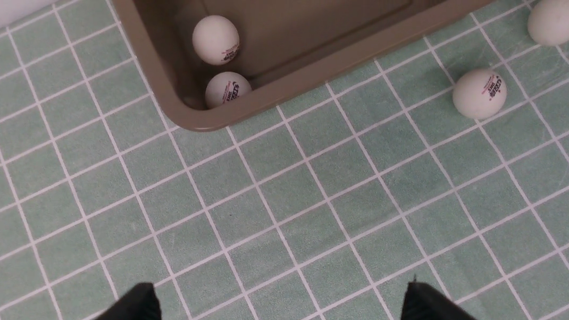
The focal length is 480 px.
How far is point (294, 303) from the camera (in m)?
0.386
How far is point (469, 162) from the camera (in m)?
0.403
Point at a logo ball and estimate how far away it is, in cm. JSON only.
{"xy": [479, 93], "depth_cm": 38.1}
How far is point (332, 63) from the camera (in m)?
0.332
